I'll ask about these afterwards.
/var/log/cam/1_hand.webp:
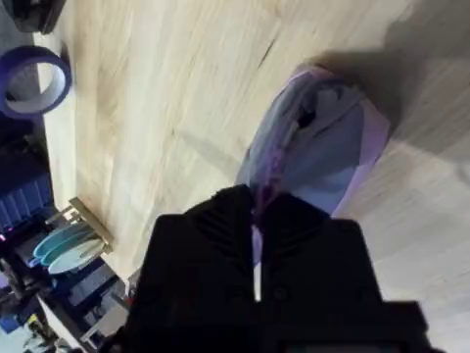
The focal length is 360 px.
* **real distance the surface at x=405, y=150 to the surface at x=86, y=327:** 199.9 cm
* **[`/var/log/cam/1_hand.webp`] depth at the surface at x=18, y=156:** 374.5 cm
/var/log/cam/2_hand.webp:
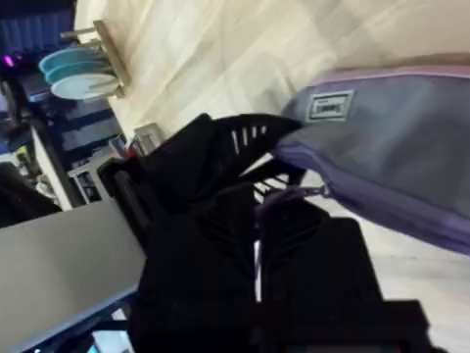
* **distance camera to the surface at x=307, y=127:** 22.4 cm
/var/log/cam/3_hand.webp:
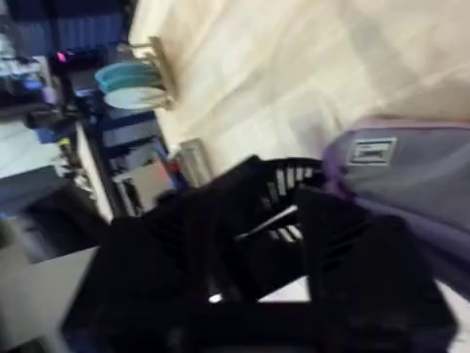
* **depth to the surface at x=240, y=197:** 22.9 cm
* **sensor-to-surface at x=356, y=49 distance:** 29.1 cm
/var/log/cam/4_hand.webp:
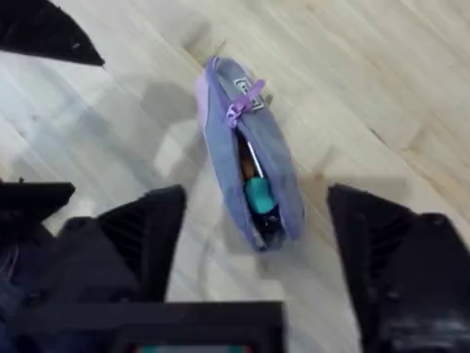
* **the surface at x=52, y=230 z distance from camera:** 46.8 cm
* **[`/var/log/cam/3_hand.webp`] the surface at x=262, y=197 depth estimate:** 23.3 cm
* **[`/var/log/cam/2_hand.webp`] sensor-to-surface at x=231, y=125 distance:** 22.7 cm
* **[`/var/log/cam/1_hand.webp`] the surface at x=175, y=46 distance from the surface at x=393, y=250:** 26.2 cm
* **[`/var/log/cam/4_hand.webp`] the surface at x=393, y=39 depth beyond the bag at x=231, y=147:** 7.2 cm
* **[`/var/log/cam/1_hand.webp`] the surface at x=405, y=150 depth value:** 23.7 cm
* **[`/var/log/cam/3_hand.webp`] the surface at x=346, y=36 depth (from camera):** 29.8 cm
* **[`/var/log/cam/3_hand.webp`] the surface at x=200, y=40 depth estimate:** 54.1 cm
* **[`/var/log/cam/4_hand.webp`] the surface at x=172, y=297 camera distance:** 45.1 cm
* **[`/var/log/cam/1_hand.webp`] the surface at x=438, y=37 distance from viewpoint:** 18.9 cm
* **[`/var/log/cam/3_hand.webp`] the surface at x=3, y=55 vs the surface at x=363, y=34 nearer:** the surface at x=363, y=34
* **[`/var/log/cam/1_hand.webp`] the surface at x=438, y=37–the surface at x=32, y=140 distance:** 435.5 cm
